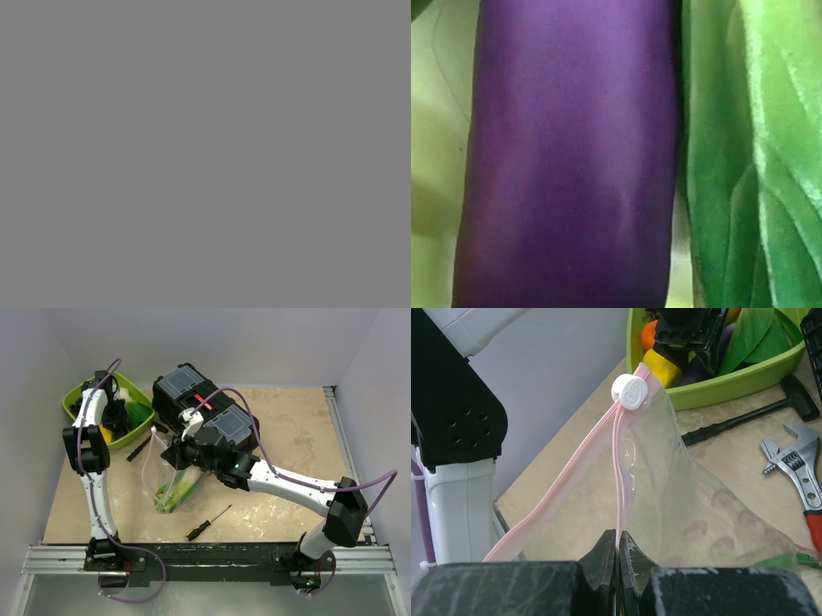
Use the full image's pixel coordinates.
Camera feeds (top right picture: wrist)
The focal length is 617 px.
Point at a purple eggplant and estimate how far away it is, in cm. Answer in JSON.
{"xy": [564, 164], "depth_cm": 11.5}
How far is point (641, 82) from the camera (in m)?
0.113
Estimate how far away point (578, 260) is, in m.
0.121
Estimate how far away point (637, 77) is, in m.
0.112
